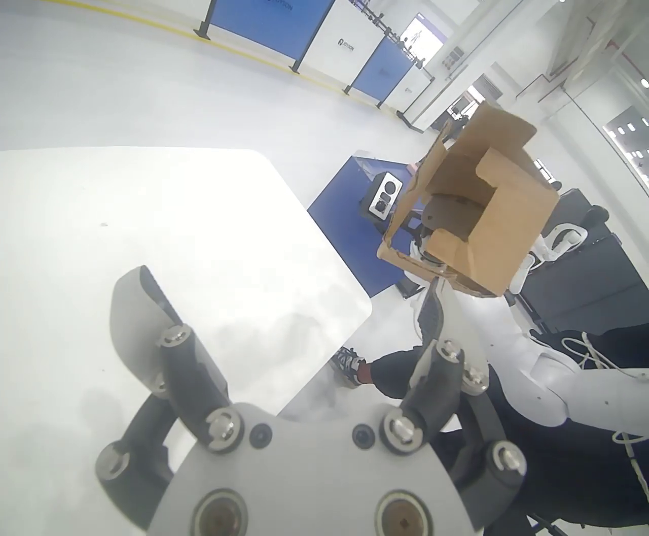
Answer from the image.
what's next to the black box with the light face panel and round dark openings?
An open cardboard box is right next to it.

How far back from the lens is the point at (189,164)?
55.9 centimetres, roughly.

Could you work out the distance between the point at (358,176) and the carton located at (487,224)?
Roughly 65.3 centimetres.

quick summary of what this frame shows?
A two-finger gripper is over a white table in a bright indoor workspace, with an open cardboard box, a white robot arm and part of a person in dark trousers off to the right.

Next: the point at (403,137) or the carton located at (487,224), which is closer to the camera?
The carton located at (487,224), it seems.

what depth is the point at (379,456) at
Somewhere near 5.4 centimetres.

